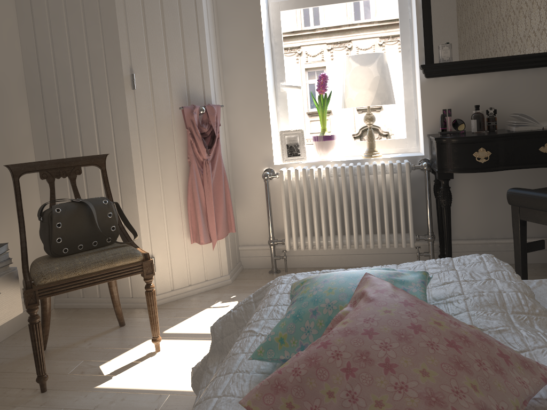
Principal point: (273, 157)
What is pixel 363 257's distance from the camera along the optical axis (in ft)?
9.95

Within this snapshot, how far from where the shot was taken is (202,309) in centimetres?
257

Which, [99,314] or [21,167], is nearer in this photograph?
[21,167]

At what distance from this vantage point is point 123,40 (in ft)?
8.36

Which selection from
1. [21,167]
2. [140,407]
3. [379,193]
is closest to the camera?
[140,407]

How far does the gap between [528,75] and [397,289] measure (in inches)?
93.7

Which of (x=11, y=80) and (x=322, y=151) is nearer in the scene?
(x=11, y=80)

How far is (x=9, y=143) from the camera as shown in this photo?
2.53m

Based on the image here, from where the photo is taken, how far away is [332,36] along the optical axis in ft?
10.5

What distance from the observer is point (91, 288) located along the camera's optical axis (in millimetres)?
2727

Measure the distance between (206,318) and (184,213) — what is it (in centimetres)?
63

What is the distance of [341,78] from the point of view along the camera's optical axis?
10.5ft

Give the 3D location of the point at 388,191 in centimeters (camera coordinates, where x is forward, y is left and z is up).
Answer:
(298, -72, -22)

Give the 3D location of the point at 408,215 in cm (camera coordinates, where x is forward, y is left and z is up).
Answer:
(285, -82, -35)

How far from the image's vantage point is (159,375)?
1.92 meters

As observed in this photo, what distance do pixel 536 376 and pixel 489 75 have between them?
7.81 feet

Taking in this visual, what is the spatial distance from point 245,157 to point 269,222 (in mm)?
460

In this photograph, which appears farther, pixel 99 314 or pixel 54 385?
pixel 99 314

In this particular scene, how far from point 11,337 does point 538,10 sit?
3373mm

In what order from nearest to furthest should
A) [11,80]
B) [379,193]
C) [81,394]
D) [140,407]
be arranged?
1. [140,407]
2. [81,394]
3. [11,80]
4. [379,193]

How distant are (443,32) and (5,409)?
2.84m

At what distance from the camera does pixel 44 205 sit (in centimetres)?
205

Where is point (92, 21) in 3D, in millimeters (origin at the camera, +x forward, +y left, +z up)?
(2558, 982, 738)
